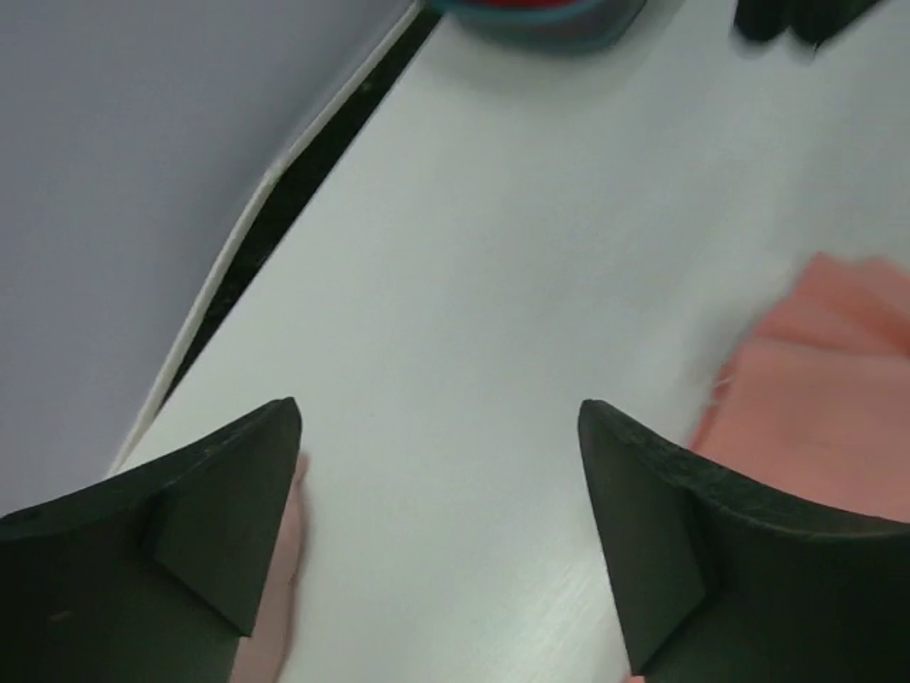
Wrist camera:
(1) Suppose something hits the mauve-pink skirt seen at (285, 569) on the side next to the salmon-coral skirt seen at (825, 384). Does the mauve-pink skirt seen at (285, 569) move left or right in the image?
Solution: left
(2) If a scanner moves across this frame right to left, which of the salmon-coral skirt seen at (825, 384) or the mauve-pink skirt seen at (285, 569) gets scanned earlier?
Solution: the salmon-coral skirt
